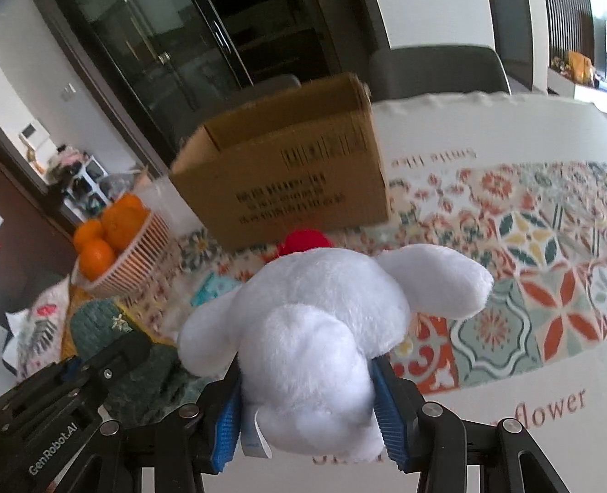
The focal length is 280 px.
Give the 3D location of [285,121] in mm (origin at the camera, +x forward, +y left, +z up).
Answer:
(379, 26, 181)

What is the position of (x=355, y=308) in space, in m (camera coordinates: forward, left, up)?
(0.091, -0.017, -0.021)

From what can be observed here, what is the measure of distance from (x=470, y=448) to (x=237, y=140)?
0.438 metres

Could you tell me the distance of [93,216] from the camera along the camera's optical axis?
157.5 centimetres

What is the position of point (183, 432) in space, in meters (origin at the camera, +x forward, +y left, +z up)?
(0.060, 0.034, -0.050)

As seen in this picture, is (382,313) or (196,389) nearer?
(382,313)

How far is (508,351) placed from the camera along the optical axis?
0.645 feet

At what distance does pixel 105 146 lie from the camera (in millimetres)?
1425

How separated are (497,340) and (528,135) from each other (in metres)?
0.413

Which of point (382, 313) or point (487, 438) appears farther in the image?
point (382, 313)

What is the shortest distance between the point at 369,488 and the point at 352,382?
0.182 metres

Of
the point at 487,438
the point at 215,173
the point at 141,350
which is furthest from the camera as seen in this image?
the point at 215,173

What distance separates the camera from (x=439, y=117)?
469mm

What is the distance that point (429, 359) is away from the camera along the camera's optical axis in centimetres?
22.2

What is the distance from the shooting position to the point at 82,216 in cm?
155.5

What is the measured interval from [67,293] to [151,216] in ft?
0.644

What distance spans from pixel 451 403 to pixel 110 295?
523 mm

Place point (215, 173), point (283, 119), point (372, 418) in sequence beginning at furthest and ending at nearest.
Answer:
point (283, 119) > point (215, 173) > point (372, 418)

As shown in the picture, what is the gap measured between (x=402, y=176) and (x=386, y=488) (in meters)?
0.384

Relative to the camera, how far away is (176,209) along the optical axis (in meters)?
0.554

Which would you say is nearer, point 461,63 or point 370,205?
point 370,205

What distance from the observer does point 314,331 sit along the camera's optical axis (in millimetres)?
80

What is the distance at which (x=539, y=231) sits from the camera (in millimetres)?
256
